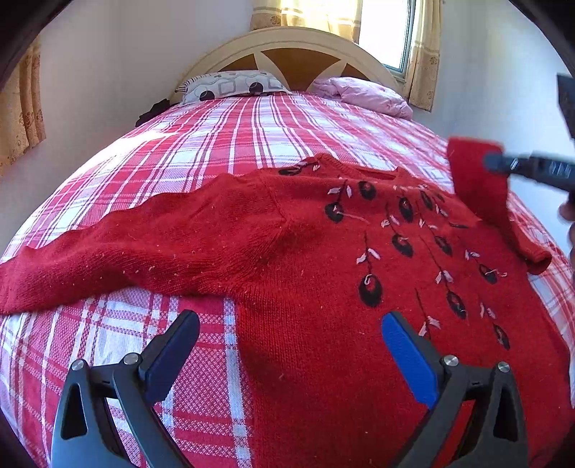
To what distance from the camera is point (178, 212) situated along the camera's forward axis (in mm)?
205

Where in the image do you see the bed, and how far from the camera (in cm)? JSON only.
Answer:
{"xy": [252, 144], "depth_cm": 35.2}

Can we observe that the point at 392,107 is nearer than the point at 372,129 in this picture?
No

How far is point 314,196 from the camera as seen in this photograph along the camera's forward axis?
224mm

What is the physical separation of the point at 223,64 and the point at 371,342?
5.728 feet

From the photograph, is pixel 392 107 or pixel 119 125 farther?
pixel 119 125

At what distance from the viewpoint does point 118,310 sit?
4.84 inches

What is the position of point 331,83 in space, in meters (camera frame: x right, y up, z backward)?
(0.249, 0.980, -1.040)

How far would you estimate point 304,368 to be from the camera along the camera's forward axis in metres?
0.11

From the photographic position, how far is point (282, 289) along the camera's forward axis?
0.15 metres

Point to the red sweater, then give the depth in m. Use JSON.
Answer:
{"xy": [306, 274], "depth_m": 0.158}

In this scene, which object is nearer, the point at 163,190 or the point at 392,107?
the point at 163,190

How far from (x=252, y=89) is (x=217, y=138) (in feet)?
2.77

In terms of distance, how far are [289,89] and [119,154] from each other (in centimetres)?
140.1

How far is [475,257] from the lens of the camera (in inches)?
7.43

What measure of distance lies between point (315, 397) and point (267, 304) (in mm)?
62

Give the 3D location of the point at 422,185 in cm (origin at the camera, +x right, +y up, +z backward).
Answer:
(21.7, 10.1, -30.5)

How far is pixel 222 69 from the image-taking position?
113.2 cm

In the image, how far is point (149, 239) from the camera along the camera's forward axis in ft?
0.55
